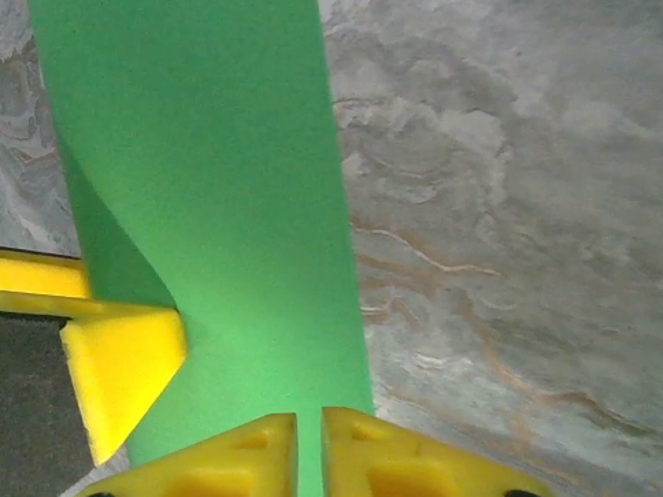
> Is it point x=70, y=340 or point x=132, y=221 that's closer to the camera?
point x=70, y=340
> At what distance from the camera does point x=259, y=26 appear?
roughly 11.8 centimeters
> Of point x=143, y=277 and point x=117, y=429, which one is farther from the camera?
point x=143, y=277
> Please report the distance between the lens and point x=196, y=129.
roughly 13.4 centimeters
> What's the z-distance of point x=397, y=222 from the camera?
roughly 11.2 centimeters
> what is distance between point x=259, y=26 and point x=132, y=221
roughly 6.8 centimeters
